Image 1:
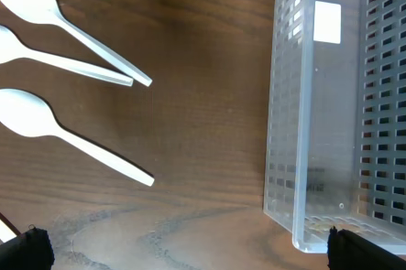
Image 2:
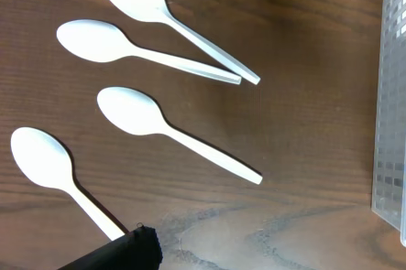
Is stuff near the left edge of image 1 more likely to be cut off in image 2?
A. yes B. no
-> B. no
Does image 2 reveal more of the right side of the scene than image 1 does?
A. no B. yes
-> A. no
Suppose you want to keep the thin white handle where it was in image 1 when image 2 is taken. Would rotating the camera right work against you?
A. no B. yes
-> A. no
